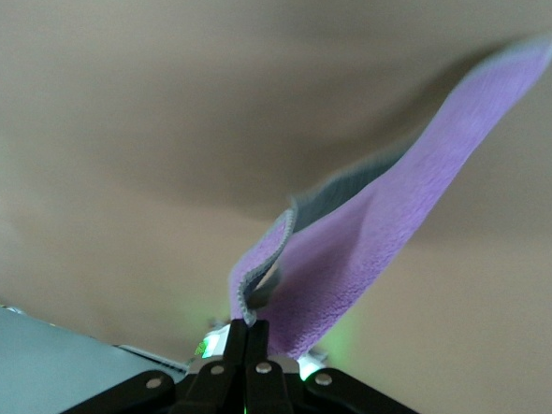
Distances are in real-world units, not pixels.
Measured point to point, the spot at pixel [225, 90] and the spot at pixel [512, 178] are two hundred fifty millimetres apart.
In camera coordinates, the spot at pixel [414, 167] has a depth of two hundred thirty-four millimetres.
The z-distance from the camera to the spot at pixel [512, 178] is two hundred eighty-three millimetres.
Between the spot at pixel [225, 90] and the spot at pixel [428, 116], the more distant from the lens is the spot at pixel [225, 90].
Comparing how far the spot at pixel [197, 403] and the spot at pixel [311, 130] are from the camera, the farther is the spot at pixel [311, 130].
